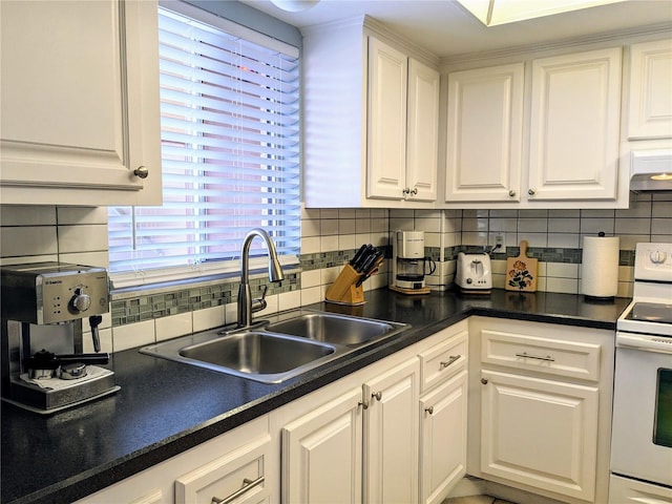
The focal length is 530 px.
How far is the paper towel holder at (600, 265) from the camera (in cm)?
256.2
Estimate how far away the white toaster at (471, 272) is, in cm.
277.1
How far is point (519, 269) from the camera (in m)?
2.846
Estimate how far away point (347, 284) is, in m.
2.451
